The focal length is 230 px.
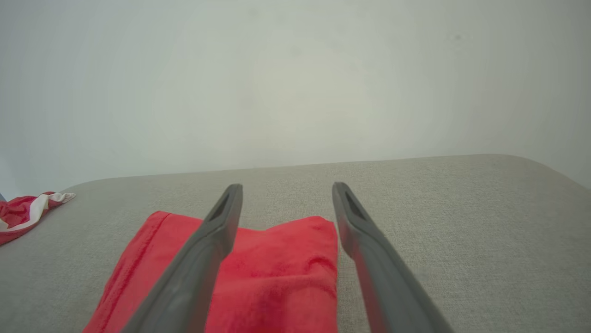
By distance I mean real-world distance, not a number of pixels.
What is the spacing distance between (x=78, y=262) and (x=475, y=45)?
0.775 meters

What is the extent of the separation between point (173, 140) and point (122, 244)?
1.447 feet

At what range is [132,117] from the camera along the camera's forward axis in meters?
0.641

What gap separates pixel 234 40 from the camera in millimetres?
517

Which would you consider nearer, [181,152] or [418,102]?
[418,102]

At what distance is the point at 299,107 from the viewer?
0.565 meters

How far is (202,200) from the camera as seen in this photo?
0.360m

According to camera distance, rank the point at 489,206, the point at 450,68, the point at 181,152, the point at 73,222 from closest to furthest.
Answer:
the point at 489,206 < the point at 73,222 < the point at 450,68 < the point at 181,152

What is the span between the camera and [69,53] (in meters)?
0.584

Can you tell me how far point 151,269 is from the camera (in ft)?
0.644

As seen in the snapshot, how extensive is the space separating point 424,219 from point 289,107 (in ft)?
1.370

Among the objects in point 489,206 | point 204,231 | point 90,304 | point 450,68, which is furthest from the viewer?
point 450,68

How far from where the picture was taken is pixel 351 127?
56.8 cm

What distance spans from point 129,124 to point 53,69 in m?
0.263

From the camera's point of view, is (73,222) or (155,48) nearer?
(73,222)

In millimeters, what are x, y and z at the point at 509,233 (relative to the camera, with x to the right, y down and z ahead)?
(223, 52, 231)

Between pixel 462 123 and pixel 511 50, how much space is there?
16.5 cm

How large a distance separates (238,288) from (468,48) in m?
0.616

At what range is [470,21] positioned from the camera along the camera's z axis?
0.440 metres

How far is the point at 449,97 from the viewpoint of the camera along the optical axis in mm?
506

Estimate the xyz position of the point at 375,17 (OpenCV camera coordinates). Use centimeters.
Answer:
(16.2, -34.4, 46.1)

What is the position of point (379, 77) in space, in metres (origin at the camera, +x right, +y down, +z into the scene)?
(0.186, -0.240, 0.510)

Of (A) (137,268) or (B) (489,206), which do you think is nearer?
(A) (137,268)
